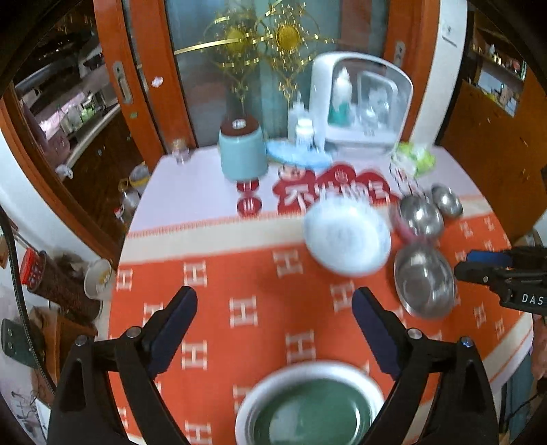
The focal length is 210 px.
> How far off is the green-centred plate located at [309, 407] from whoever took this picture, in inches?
9.1 in.
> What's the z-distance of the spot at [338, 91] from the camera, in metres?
0.410 m.
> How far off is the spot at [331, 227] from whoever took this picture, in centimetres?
41.9 cm.
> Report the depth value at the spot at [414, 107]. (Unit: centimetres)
52.1 cm.
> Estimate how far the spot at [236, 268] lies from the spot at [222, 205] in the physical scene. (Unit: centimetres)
16.1 cm.
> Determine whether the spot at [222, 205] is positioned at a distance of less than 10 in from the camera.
No.
